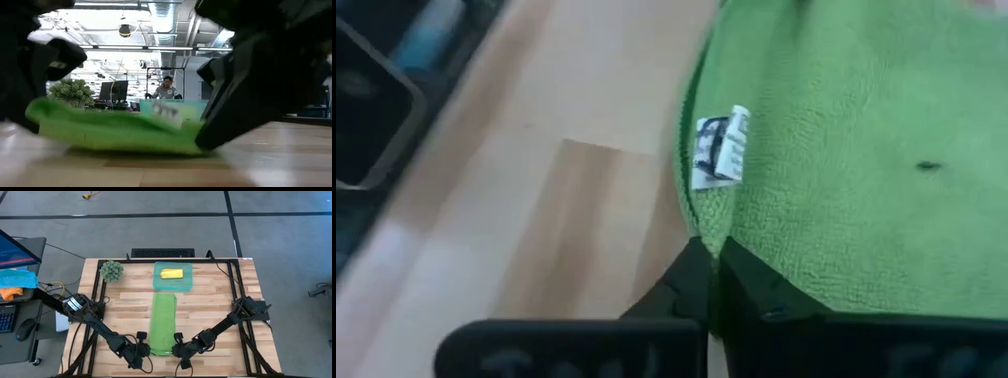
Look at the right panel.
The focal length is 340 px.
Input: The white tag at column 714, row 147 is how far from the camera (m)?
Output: 0.117 metres
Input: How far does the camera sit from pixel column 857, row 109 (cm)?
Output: 13.4 centimetres
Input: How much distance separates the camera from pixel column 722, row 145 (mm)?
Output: 116 millimetres
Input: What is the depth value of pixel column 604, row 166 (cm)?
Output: 13.0 centimetres
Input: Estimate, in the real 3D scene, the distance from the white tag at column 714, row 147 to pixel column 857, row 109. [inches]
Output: 2.5 inches
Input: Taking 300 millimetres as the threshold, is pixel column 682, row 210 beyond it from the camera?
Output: no
